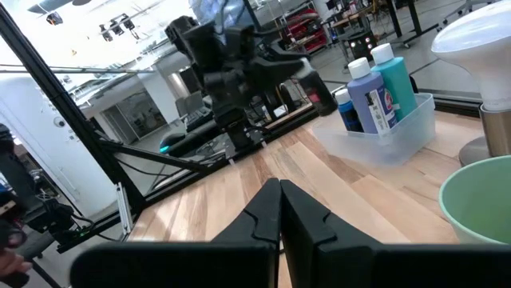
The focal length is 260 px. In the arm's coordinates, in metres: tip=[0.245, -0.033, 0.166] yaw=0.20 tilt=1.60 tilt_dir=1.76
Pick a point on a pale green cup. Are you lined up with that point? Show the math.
Pale green cup: pixel (476, 188)
Going straight down, the gripper lands: below the picture
Error right in the picture ≈ 0.114 m
Error up in the picture ≈ 0.064 m
Picture right, in the arm's axes = (cos(yaw), sin(yaw)) = (cos(0.20), sin(0.20)) = (0.980, 0.199)
Picture up, in the arm's axes = (-sin(yaw), cos(yaw)) = (-0.199, 0.980)
Move = error right × picture right + error up × picture up = 0.114 × (0.980, 0.199) + 0.064 × (-0.199, 0.980) = (0.099, 0.085) m
Target = tip + move = (0.245, -0.033) + (0.099, 0.085) = (0.344, 0.052) m
Distance to move = √(0.099² + 0.085²) = 0.130 m
Lined up (within 0.02 m)? 0.130 ≥ 0.02, so no
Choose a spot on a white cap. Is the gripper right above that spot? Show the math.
White cap: pixel (359, 67)
Going straight down, the gripper lands: below the picture
Error right in the picture ≈ 0.141 m
Error up in the picture ≈ 0.287 m
Picture right, in the arm's axes = (cos(yaw), sin(yaw)) = (cos(0.20), sin(0.20)) = (0.980, 0.199)
Picture up, in the arm's axes = (-sin(yaw), cos(yaw)) = (-0.199, 0.980)
Move = error right × picture right + error up × picture up = 0.141 × (0.980, 0.199) + 0.287 × (-0.199, 0.980) = (0.081, 0.309) m
Target = tip + move = (0.245, -0.033) + (0.081, 0.309) = (0.326, 0.276) m
Distance to move = √(0.081² + 0.309²) = 0.319 m
Lined up (within 0.02 m)? 0.319 ≥ 0.02, so no
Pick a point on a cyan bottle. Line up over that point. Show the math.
Cyan bottle: pixel (391, 67)
Going straight down, the gripper lands: below the picture
Error right in the picture ≈ 0.186 m
Error up in the picture ≈ 0.296 m
Picture right, in the arm's axes = (cos(yaw), sin(yaw)) = (cos(0.20), sin(0.20)) = (0.980, 0.199)
Picture up, in the arm's axes = (-sin(yaw), cos(yaw)) = (-0.199, 0.980)
Move = error right × picture right + error up × picture up = 0.186 × (0.980, 0.199) + 0.296 × (-0.199, 0.980) = (0.123, 0.327) m
Target = tip + move = (0.245, -0.033) + (0.123, 0.327) = (0.368, 0.294) m
Distance to move = √(0.123² + 0.327²) = 0.349 m
Lined up before moving (within 0.02 m)? 0.349 ≥ 0.02, so no
